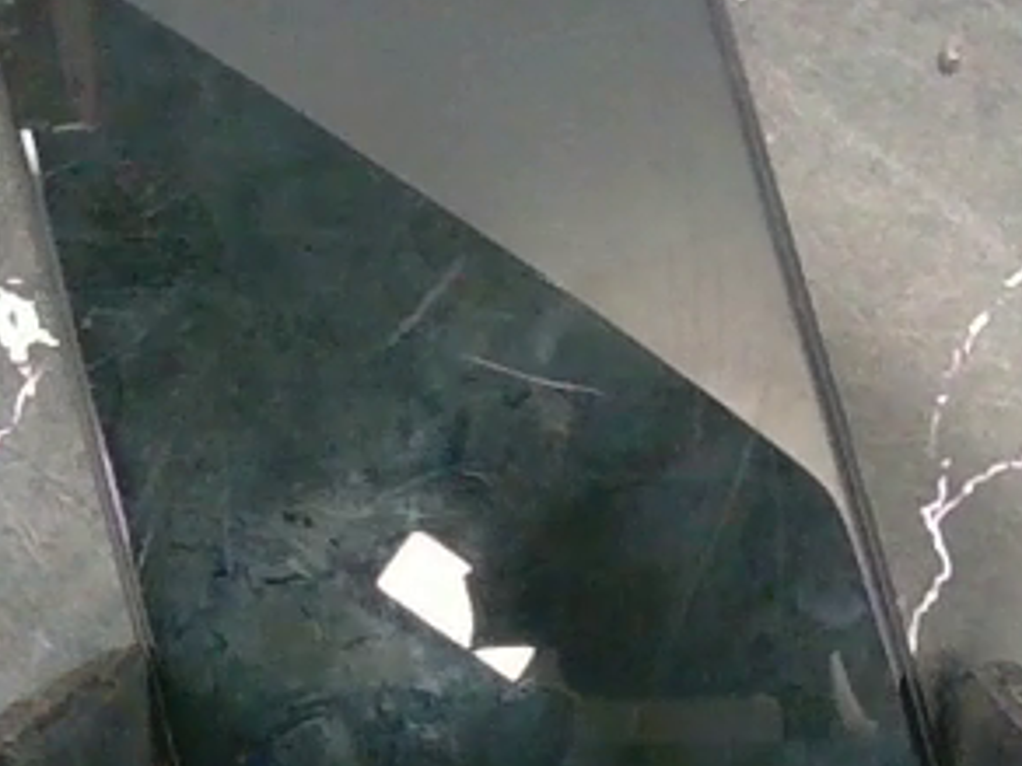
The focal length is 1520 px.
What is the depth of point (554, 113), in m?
0.15
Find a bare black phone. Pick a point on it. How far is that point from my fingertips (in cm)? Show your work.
Where the fingertips would meet: at (555, 692), depth ≈ 14.9 cm
Bare black phone: at (544, 704), depth ≈ 15.1 cm
Forward = object depth − fingertip depth = 15.1 − 14.9 = 0.2 cm
Right of the fingertips ≈ -0.1 cm
Down from the fingertips ≈ 0.1 cm
Distance = √(forward² + right² + down²) = √(0.2² + (-0.1)² + 0.1²) = 0.2 cm
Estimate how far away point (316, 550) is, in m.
0.15
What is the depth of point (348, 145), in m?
0.15
